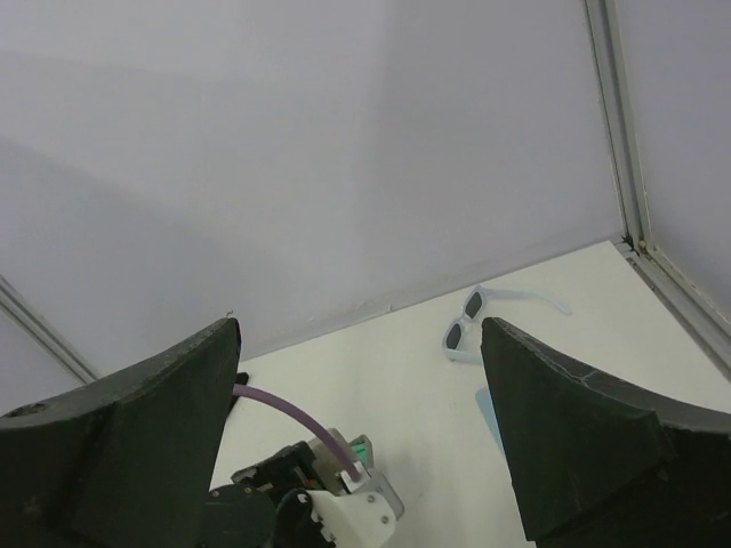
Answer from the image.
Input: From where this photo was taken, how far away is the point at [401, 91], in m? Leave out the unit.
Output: 0.676
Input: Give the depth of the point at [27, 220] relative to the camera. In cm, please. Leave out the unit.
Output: 83.7
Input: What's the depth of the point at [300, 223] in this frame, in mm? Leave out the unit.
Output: 806
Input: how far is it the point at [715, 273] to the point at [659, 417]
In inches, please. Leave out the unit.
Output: 25.2
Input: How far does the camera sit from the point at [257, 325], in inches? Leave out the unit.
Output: 37.1
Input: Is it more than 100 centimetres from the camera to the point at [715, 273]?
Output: No
